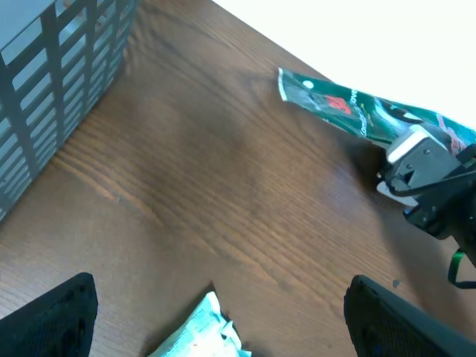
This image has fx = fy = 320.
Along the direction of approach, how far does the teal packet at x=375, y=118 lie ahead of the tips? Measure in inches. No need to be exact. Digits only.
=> 12
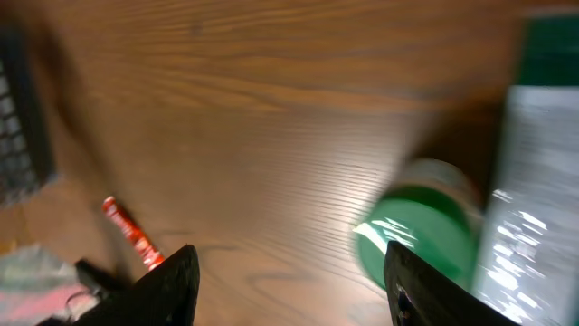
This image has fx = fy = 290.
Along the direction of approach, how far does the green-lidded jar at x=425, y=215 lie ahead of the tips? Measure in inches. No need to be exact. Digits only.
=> 2
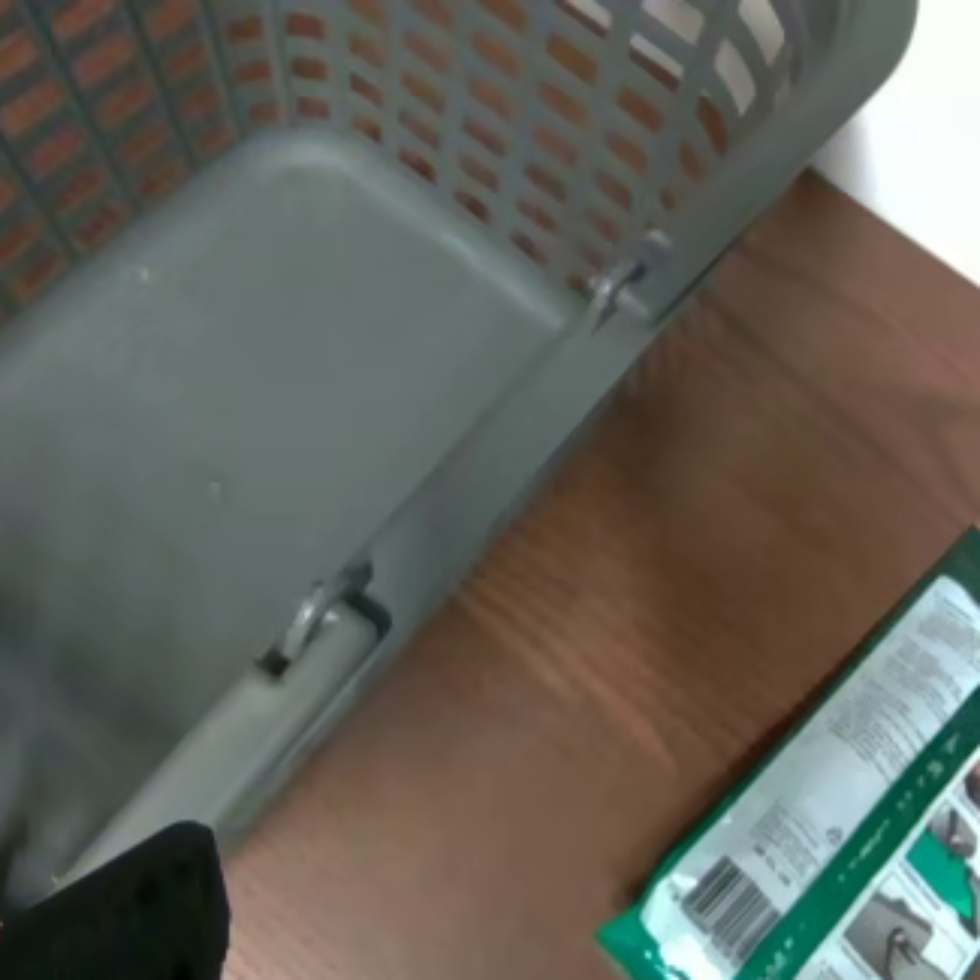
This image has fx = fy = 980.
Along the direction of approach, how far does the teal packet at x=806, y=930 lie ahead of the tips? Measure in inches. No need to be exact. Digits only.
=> 9
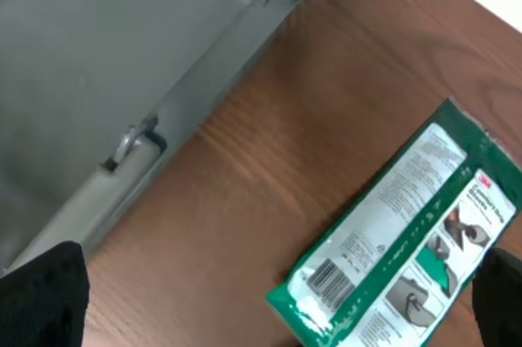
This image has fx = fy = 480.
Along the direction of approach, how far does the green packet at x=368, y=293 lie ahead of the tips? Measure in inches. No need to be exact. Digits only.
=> 9
